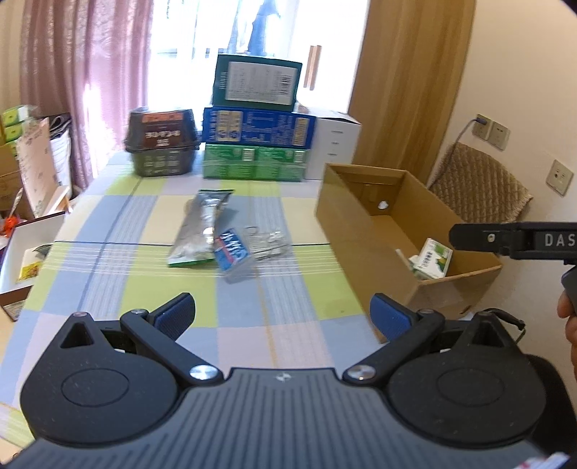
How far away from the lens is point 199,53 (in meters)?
1.42

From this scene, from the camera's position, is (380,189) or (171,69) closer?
(380,189)

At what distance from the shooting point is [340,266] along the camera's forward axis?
0.48 meters

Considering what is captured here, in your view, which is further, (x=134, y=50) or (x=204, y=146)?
(x=134, y=50)

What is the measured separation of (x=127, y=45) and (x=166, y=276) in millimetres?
1460

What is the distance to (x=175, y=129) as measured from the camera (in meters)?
0.57

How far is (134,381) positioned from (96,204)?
604mm

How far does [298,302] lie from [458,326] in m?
0.33

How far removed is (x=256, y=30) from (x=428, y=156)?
1680 millimetres

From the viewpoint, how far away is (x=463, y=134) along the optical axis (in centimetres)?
85.1

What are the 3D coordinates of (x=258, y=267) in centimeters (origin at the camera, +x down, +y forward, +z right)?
(6.3, 44.8, -4.1)

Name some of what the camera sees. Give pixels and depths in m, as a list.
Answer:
- silver foil pouch [202,227]: 0.428 m
- dark basket [162,144]: 0.575 m
- checked tablecloth [119,223]: 0.473 m
- open cardboard box [346,220]: 0.448 m
- green-and-white carton [432,259]: 0.412 m
- white box [335,144]: 0.687 m

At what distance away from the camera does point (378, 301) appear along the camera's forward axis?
0.404ft

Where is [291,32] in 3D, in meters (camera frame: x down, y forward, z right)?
(-1.156, 1.273, 0.052)

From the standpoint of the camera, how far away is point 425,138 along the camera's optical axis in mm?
949

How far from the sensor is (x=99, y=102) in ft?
3.95

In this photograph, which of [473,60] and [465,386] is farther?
[473,60]

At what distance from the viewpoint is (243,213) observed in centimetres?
56.6
